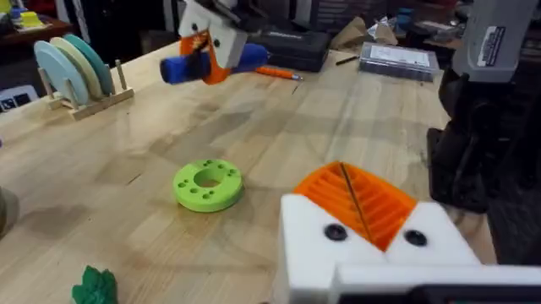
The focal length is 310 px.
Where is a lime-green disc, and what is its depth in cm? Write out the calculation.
Position in the image: (207, 181)
Endpoints: (173, 186), (242, 186)
Size in pixels = 242 - 173 = 69 px
Actual size ≈ 8.5 cm
Depth = focal length · actual size / size in pixels = 310 · 8.5 / 69 = 38.2 cm
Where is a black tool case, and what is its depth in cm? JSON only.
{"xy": [297, 49], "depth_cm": 76.3}
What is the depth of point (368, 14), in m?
1.558
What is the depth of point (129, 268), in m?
0.310
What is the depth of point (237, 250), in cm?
33.6
